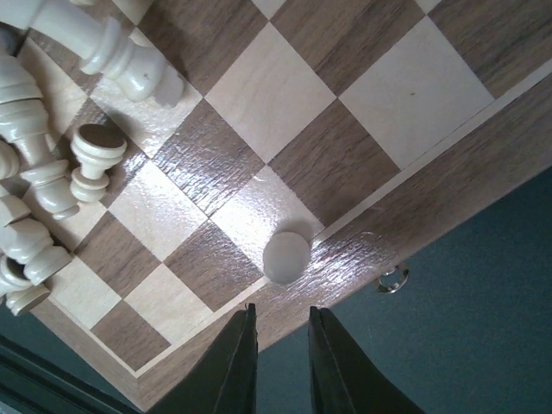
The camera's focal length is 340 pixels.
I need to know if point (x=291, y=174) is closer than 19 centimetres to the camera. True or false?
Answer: true
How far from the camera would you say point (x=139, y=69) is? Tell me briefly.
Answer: The distance between the lens and point (x=139, y=69) is 9.6 centimetres.
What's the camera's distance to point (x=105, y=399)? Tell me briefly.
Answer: The scene depth at point (x=105, y=399) is 21.8 centimetres.
